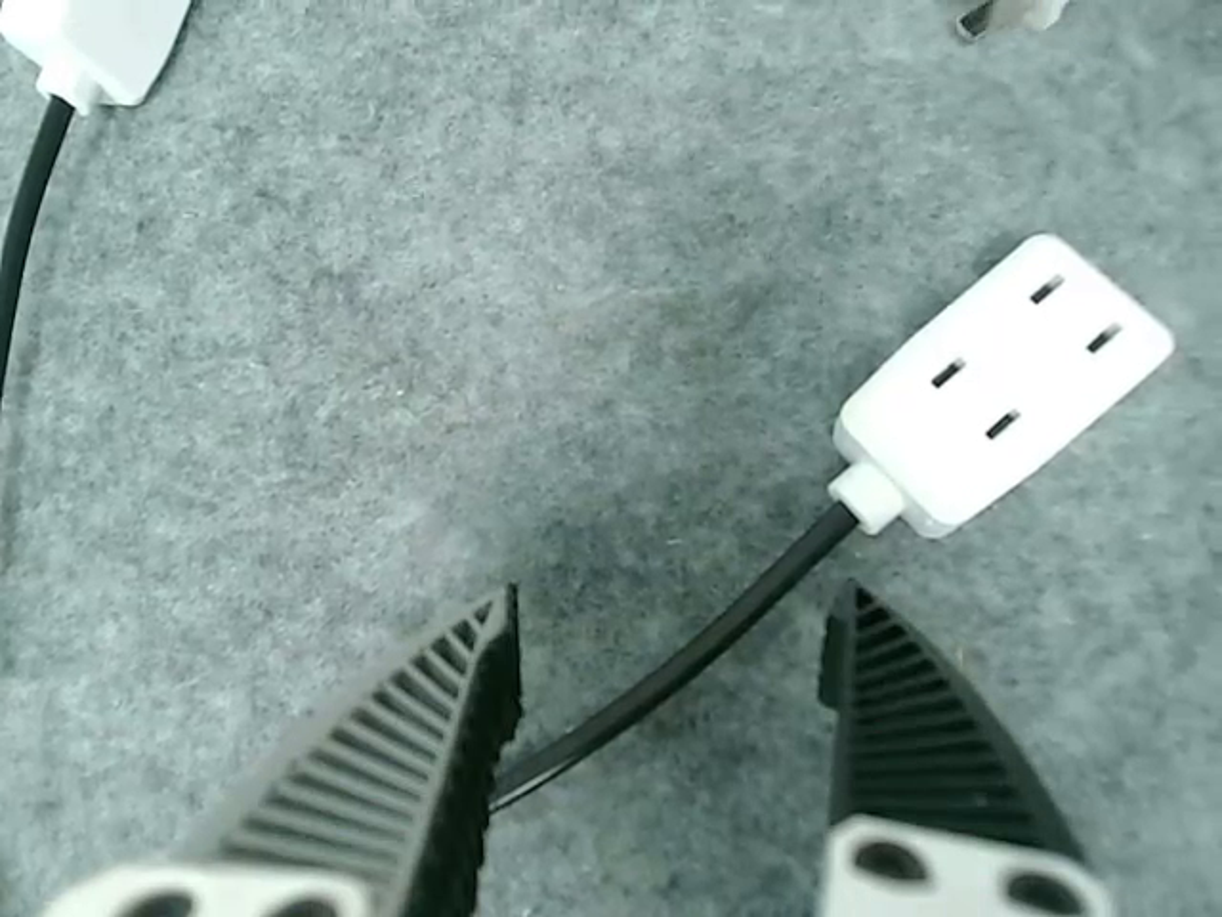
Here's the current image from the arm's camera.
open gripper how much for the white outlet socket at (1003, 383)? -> About 1.2 inches.
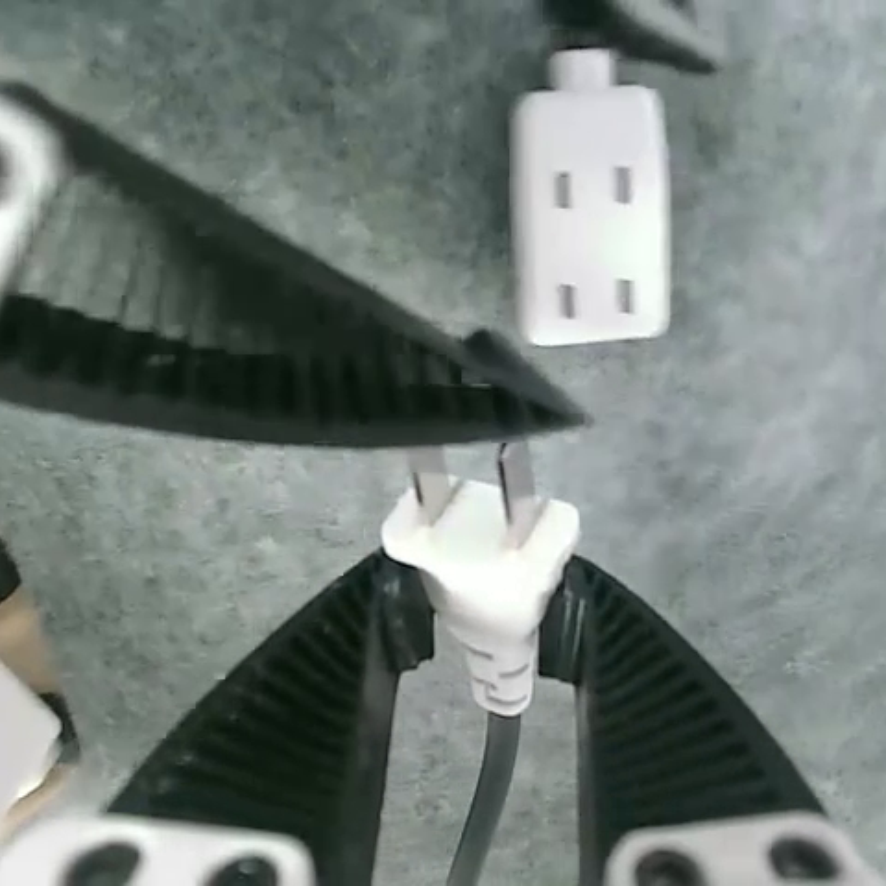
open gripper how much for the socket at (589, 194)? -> About 1.2 inches.
